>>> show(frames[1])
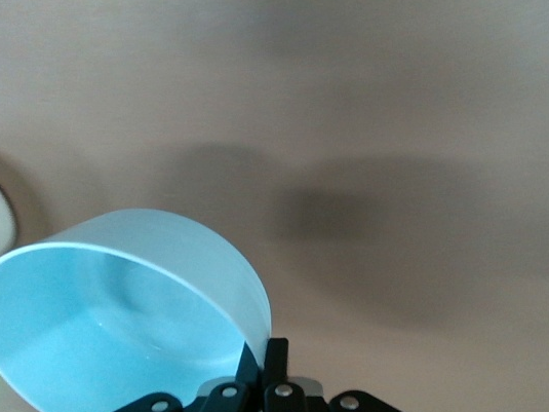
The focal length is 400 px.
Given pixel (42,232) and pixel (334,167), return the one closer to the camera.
Pixel (334,167).

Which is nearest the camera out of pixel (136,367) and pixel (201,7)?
Pixel (136,367).

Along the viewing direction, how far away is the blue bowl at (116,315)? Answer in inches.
7.7 inches.

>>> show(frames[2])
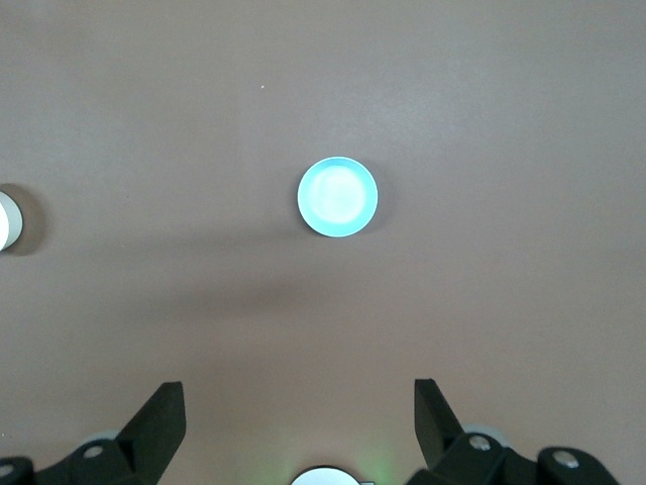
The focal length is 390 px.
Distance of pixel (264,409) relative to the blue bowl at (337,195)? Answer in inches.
15.9 inches.

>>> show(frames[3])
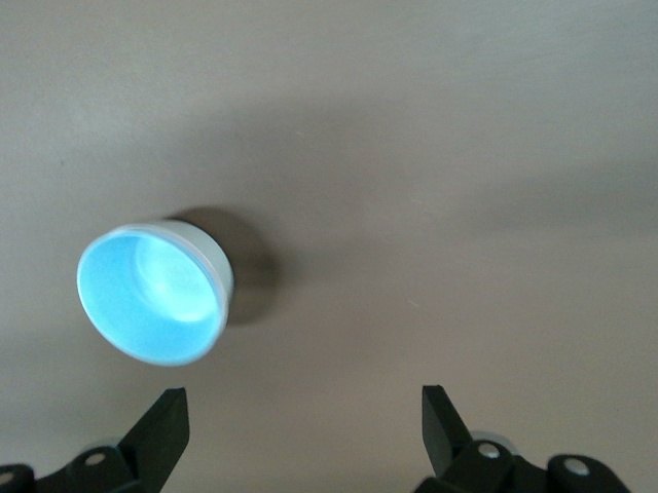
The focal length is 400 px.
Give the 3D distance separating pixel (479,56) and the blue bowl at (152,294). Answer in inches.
12.8 inches.

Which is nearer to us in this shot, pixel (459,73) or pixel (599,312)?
Pixel (459,73).

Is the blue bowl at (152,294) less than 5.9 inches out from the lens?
No.

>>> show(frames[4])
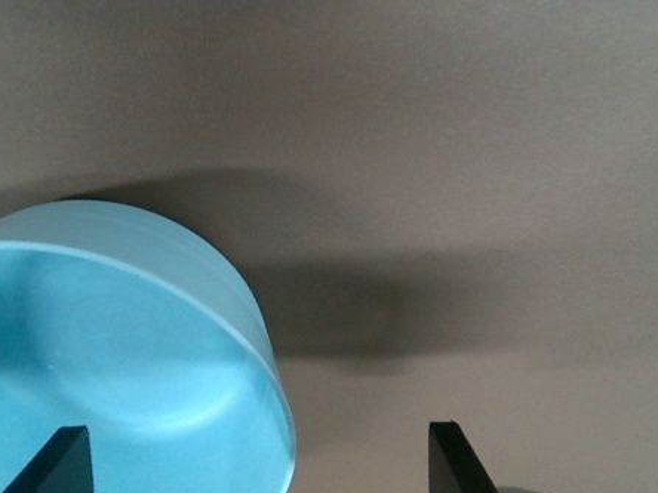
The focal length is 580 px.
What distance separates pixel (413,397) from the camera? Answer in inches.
7.7 inches.

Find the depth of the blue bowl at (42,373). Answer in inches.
7.4 inches.

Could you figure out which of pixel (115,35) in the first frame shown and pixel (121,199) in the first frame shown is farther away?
Pixel (121,199) in the first frame shown.

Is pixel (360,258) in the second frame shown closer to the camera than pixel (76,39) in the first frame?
No.

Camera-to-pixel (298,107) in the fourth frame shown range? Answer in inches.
5.7 inches.

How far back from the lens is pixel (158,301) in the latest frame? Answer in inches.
6.8 inches.

